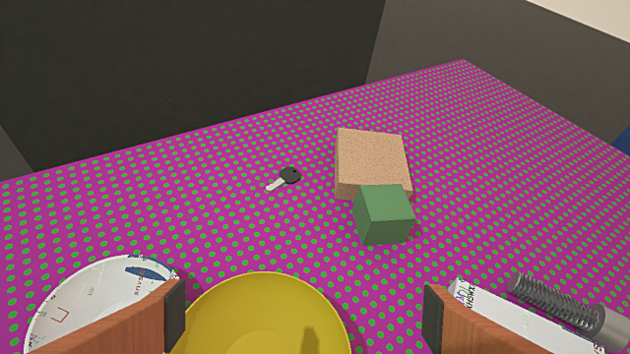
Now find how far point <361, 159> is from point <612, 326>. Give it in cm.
24
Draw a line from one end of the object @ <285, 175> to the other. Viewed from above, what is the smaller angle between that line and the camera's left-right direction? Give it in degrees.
46
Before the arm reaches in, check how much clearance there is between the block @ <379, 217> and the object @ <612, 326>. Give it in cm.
9
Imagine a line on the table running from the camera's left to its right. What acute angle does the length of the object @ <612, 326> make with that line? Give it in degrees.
31
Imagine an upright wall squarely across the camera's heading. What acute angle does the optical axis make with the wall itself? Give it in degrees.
44
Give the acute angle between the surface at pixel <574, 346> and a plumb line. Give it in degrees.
90
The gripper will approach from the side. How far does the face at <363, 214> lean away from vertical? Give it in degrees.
1
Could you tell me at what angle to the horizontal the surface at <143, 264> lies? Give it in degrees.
53
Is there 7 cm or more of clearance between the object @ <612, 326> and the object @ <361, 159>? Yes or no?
Yes.
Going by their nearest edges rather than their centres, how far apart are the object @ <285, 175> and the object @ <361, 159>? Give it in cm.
4
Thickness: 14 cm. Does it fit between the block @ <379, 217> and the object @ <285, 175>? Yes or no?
No.
